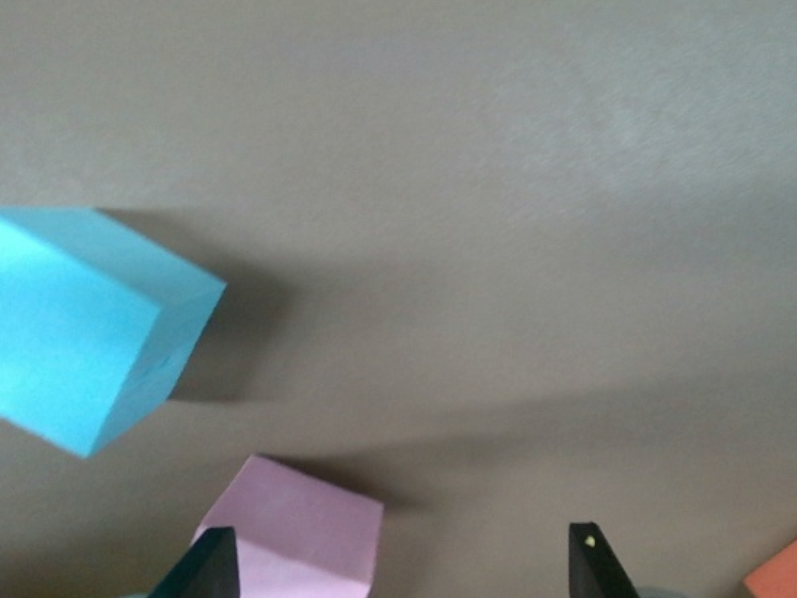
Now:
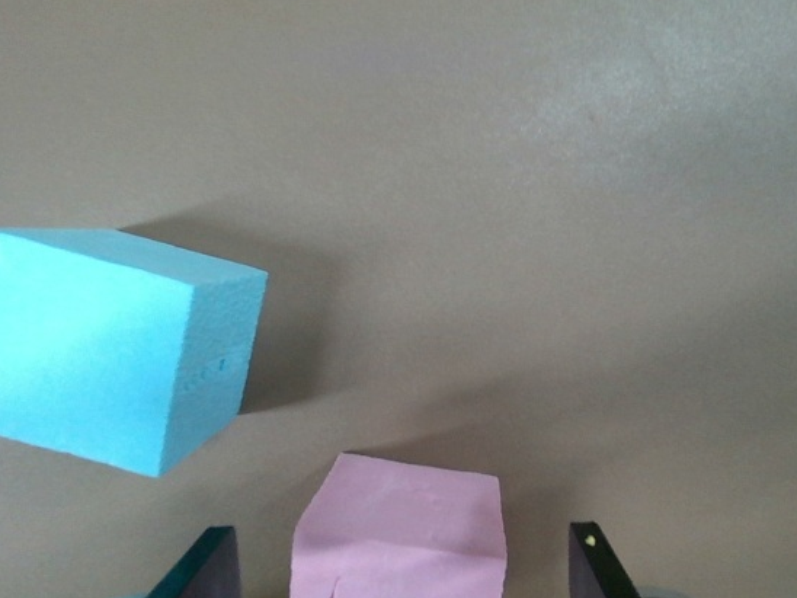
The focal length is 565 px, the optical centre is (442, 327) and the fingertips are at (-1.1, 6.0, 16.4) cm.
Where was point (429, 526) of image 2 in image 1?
[313, 542]
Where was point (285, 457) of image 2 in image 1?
[201, 446]
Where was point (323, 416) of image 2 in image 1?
[244, 418]
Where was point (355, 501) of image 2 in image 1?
[255, 506]
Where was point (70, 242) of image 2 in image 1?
[53, 230]
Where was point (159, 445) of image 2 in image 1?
[95, 430]
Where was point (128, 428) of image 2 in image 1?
[71, 409]
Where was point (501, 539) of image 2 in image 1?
[370, 564]
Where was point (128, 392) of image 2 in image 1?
[79, 378]
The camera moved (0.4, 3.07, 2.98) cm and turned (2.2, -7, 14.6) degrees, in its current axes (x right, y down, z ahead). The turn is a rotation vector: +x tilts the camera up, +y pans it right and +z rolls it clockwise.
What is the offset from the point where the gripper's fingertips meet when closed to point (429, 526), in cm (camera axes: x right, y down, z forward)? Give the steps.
Match in image 1: (313, 542)
Lens distortion: small
Corrected for the turn = (313, 542) rotated by (-2.2, 7, -14.6) degrees = (443, 581)
Parallax in y = 581 − 526 = 55 px
Pixels from centre = 581 − 327 = 254 px
Depth = (focal length × move down − pixels from centre × move ahead) / parallax = (565 × 3.07 − 254 × 2.98) / 55 = (1734.55 − 756.92) / 55 = 977.63 / 55 = 17.8 cm
Right of the camera = (x − centre x) × depth / focal length = (429 − 442) × 17.8 / 565 = -0.4 cm
Down from the camera = (y − centre y) × depth / focal length = (526 − 327) × 17.8 / 565 = 6.3 cm
Offset = (right, down, depth) − fingertips = (-0.4, 6.3, 17.8) − (-1.1, 6.0, 16.4) = (0.7, 0.3, 1.4) cm
Between the fingers? maybe
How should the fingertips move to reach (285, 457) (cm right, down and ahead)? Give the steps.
Match in image 1: (201, 446)
Lens distortion: small
Corrected for the turn = (201, 446) rotated by (-2.2, 7, -14.6) degrees = (315, 510)
Parallax in y = 510 − 457 = 53 px
Pixels from centre = 510 − 327 = 183 px
Depth = (focal length × move down − pixels from centre × move ahead) / parallax = (565 × 3.07 − 183 × 2.98) / 53 = (1734.55 − 545.34) / 53 = 1189.21 / 53 = 22.4 cm
Right of the camera = (x − centre x) × depth / focal length = (285 − 442) × 22.4 / 565 = -6.2 cm
Down from the camera = (y − centre y) × depth / focal length = (457 − 327) × 22.4 / 565 = 5.2 cm
Offset = (right, down, depth) − fingertips = (-6.2, 5.2, 22.4) − (-1.1, 6.0, 16.4) = (-5.1, -0.8, 6.0) cm
Between the fingers? no
